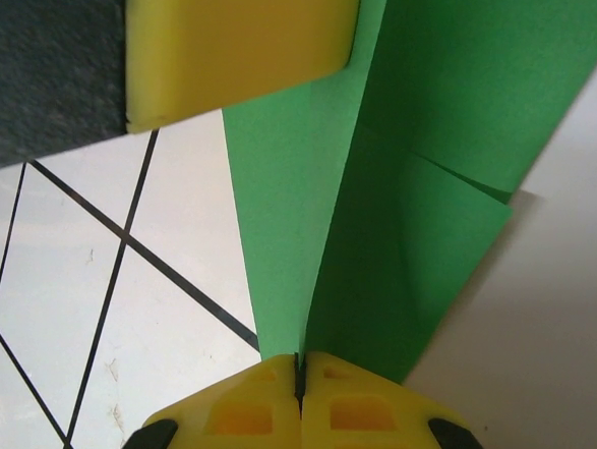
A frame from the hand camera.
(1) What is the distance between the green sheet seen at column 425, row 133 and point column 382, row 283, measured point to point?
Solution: 3.4 cm
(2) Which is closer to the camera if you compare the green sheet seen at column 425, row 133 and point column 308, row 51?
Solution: Point column 308, row 51
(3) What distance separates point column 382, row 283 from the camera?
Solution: 9.1 cm
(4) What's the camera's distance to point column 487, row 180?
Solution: 8.1 cm
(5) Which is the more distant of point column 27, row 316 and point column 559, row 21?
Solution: Point column 27, row 316
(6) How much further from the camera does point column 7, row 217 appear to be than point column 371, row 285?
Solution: 12.5 cm
